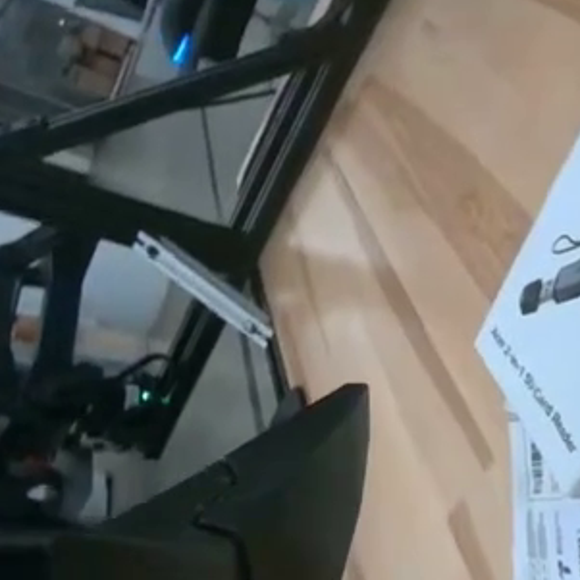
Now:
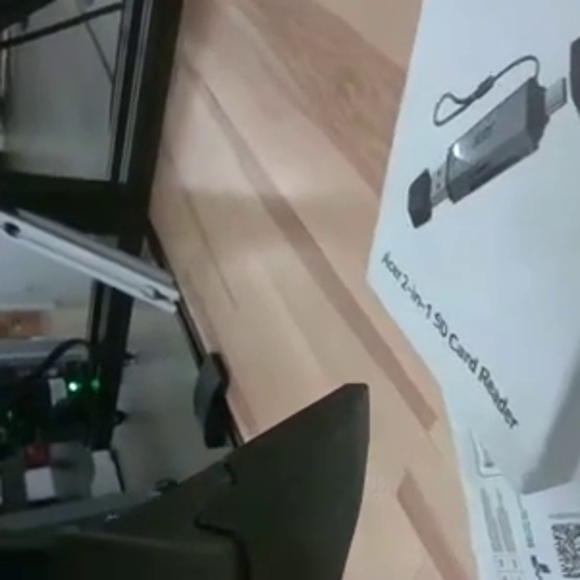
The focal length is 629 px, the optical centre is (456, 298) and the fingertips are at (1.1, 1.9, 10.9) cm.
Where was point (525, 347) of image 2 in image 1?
out of view
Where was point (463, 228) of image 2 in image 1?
[560, 321]
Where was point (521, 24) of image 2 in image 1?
out of view
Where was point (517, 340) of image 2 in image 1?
out of view
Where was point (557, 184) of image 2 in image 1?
out of view
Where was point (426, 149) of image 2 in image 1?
[543, 266]
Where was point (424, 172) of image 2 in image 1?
[537, 280]
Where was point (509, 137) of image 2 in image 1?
out of view
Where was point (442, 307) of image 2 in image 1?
[532, 370]
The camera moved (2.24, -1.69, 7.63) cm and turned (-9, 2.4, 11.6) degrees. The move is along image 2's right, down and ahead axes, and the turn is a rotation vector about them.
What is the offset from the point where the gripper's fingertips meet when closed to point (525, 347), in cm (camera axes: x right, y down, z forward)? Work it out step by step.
Match in image 1: out of view, so can't triangulate
Estimated depth: about 12.4 cm
Right of the camera = (x - centre x) * depth / focal length = (525 - 456) * 12.4 / 629 = 1.4 cm
Down from the camera = (y - centre y) * depth / focal length = (347 - 298) * 12.4 / 629 = 1.0 cm
Offset = (right, down, depth) - fingertips = (1.4, 1.0, 12.4) - (1.1, 1.9, 10.9) = (0.3, -0.9, 1.5) cm
Between the fingers? no
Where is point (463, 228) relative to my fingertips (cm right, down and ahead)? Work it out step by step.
Match in image 1: (560, 321)
Lens distortion: small
Corrected for the turn = (560, 321) rotated by (9, -2.4, -11.6) degrees = (527, 204)
Shift in x = 527 - 463 = 64 px
Pixels from centre = 527 - 456 = 71 px
Depth = (focal length * move right - pixels from centre * move ahead) / shift = (629 * 2.24 - 71 * 7.63) / 64 = (1408.96 - 541.73) / 64 = 867.23 / 64 = 13.6 cm
Right of the camera = (x - centre x) * depth / focal length = (463 - 456) * 13.6 / 629 = 0.2 cm
Down from the camera = (y - centre y) * depth / focal length = (228 - 298) * 13.6 / 629 = -1.5 cm
Offset = (right, down, depth) - fingertips = (0.2, -1.5, 13.6) - (1.1, 1.9, 10.9) = (-0.9, -3.4, 2.7) cm
Between the fingers? no
